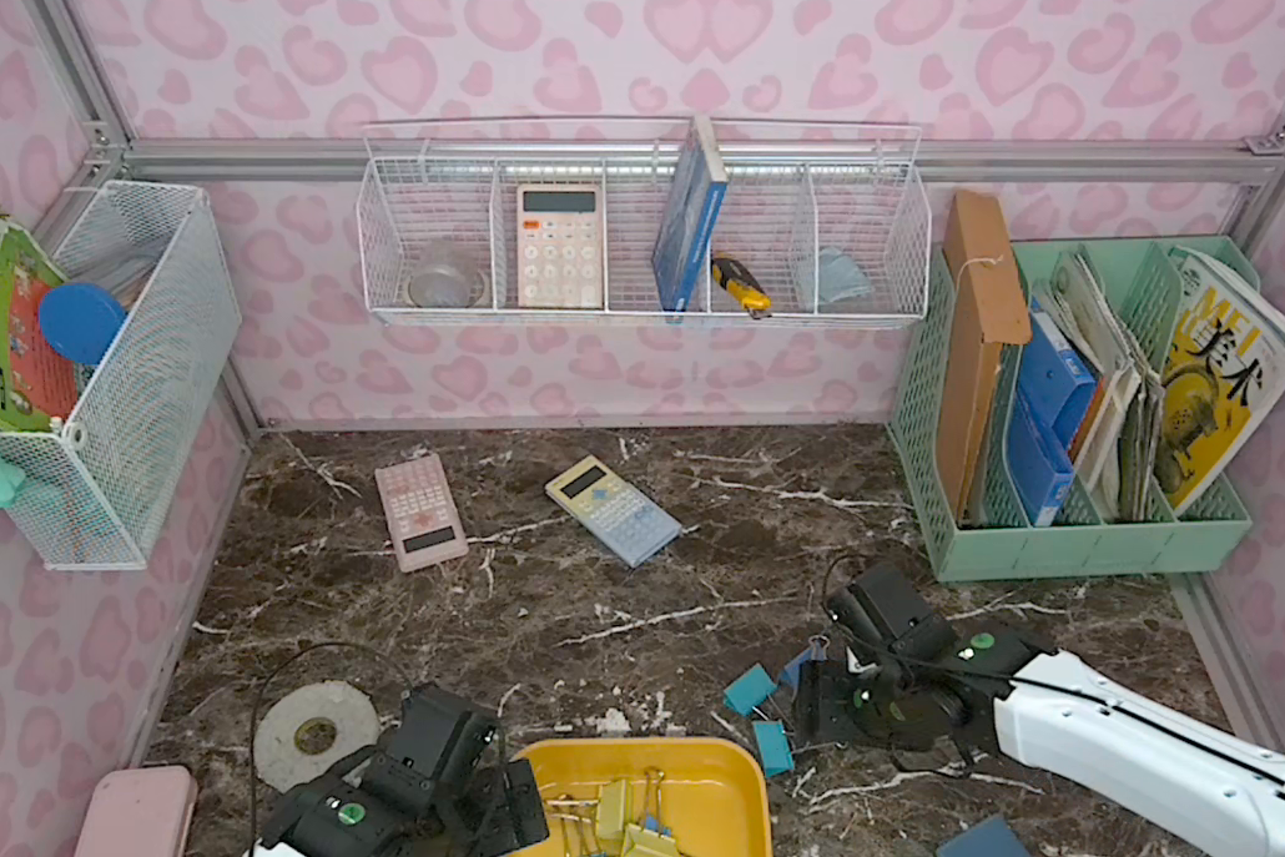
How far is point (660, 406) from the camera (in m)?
1.26
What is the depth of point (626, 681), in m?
0.99
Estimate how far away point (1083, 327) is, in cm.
99.2
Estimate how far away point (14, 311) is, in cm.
74.3
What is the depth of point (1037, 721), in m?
0.56
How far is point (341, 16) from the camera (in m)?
0.88
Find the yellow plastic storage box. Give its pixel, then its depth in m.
(631, 842), 0.843 m
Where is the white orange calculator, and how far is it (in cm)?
(559, 227), 95.5 cm
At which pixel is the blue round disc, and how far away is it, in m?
(77, 318), 0.773 m
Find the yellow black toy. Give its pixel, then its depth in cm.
(744, 287), 95.0 cm
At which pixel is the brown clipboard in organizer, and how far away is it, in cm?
(984, 306), 85.6 cm
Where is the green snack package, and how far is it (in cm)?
(3, 369), 71.0 cm
